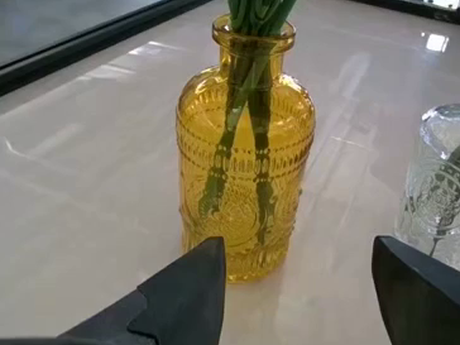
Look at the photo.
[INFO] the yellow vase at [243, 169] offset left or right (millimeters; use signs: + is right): -18
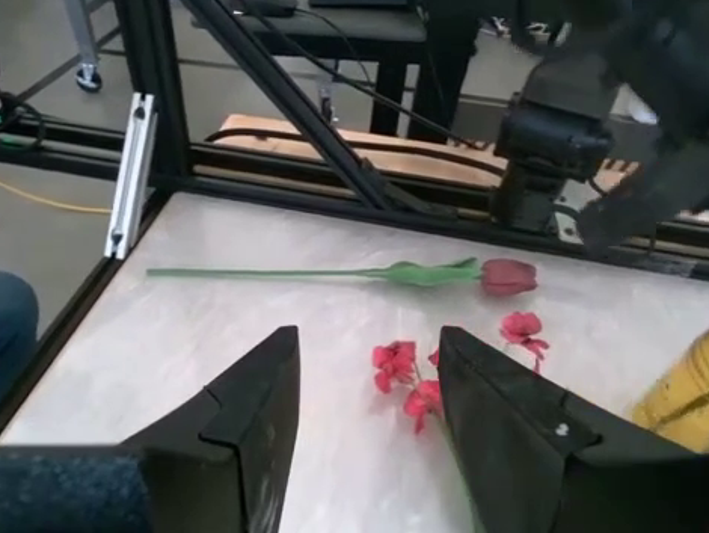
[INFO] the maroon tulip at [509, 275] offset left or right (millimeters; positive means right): +152
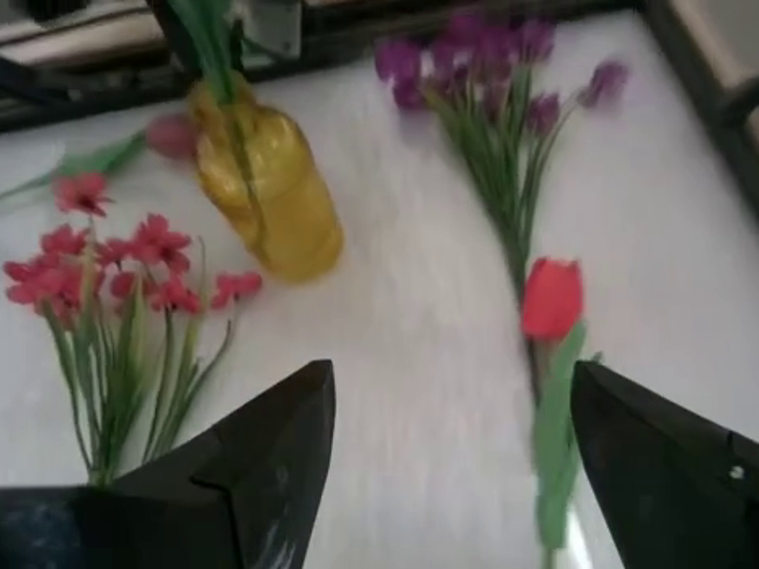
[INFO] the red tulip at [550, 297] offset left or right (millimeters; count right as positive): +71
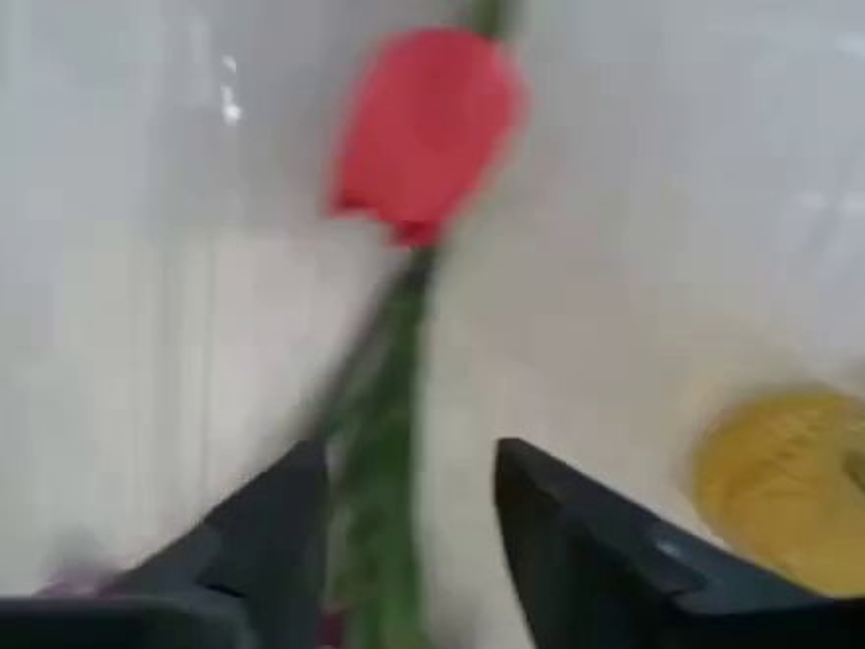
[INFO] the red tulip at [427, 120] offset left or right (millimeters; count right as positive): +6
